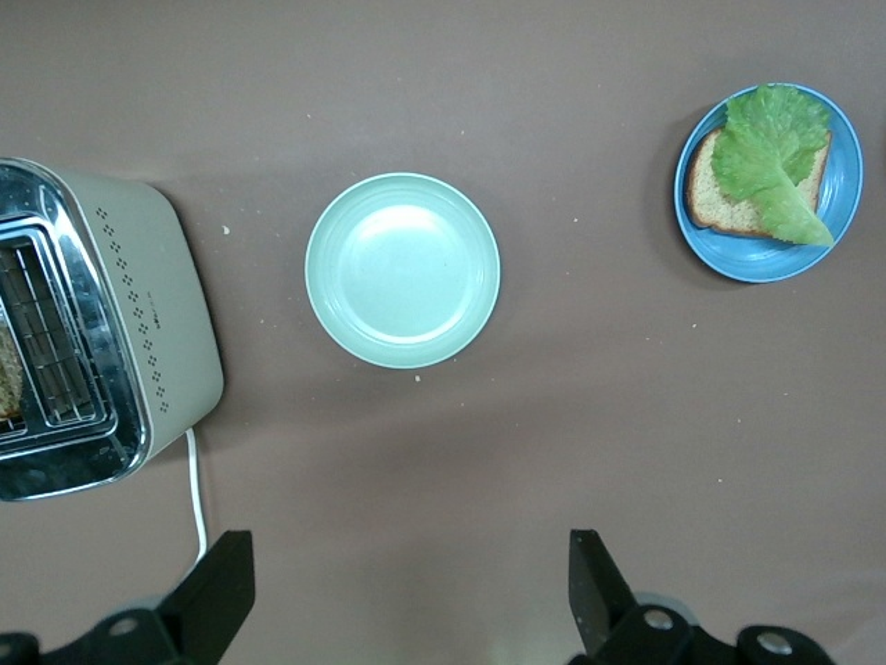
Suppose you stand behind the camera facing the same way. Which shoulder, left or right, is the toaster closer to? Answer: left
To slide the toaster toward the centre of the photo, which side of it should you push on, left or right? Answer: left
